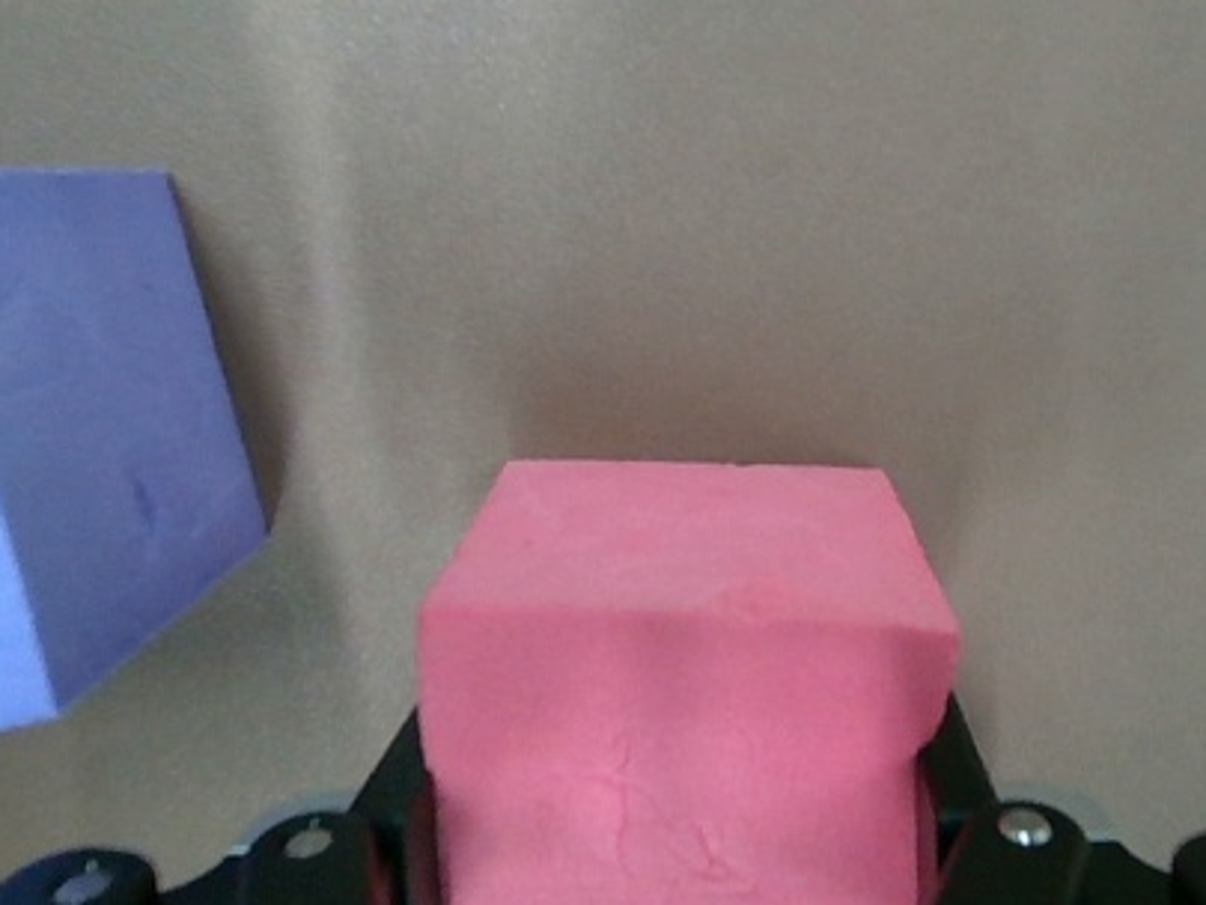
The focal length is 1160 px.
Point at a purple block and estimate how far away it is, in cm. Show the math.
Position in the image: (28, 471)
Opposite edges: (35, 174), (35, 718)
Apparent span = 718 − 174 = 544 px
Actual span ≈ 6.3 cm
Depth = focal length × actual span / apparent span = 1160 × 6.3 / 544 = 13.4 cm
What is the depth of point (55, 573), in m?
0.12
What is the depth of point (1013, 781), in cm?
19.3
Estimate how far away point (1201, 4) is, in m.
0.18
